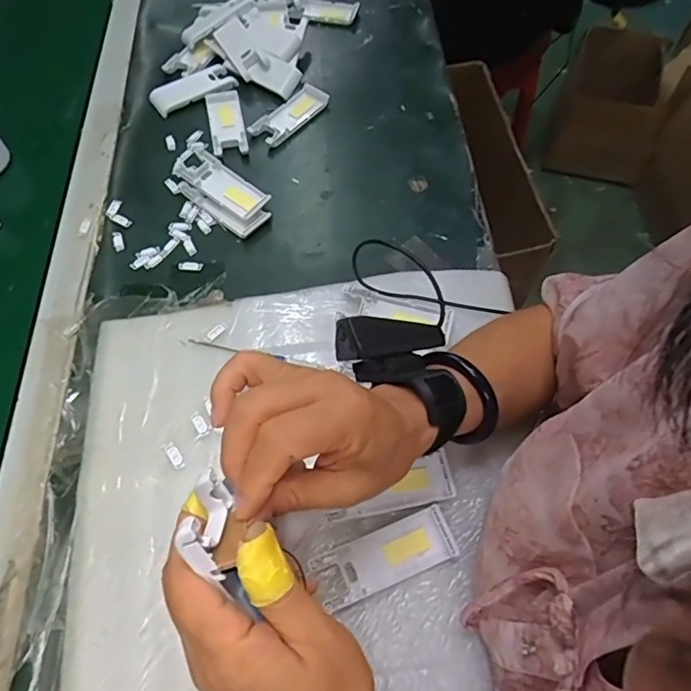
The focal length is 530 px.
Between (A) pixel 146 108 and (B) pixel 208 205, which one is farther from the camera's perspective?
(A) pixel 146 108

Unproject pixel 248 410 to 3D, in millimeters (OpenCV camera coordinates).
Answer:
(-45, 30, 247)

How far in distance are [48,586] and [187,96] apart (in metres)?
0.54

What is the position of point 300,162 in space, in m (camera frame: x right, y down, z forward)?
(-0.051, -0.208, 0.605)

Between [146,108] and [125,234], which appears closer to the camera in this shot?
[125,234]

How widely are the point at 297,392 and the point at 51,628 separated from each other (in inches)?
10.97

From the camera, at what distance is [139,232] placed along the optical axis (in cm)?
55.1

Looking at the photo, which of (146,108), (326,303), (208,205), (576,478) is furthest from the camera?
(146,108)

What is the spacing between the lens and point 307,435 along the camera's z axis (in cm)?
23.8

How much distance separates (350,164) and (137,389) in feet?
1.10

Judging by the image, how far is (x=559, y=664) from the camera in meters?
0.27

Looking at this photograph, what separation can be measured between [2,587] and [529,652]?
367 mm

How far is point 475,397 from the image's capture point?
13.73 inches

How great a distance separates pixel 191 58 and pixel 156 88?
68 millimetres

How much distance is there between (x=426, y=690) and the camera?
14.15 inches

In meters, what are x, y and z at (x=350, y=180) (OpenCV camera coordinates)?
(0.005, -0.184, 0.589)

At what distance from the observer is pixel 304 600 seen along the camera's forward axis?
23.0 cm

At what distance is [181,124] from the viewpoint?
630 millimetres

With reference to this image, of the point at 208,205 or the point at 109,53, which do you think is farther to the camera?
the point at 109,53

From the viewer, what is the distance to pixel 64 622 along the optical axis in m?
0.37

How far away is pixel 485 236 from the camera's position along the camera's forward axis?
1.784 ft

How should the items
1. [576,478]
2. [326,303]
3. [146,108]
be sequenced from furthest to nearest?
[146,108]
[326,303]
[576,478]

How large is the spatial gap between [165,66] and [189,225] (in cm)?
26.0
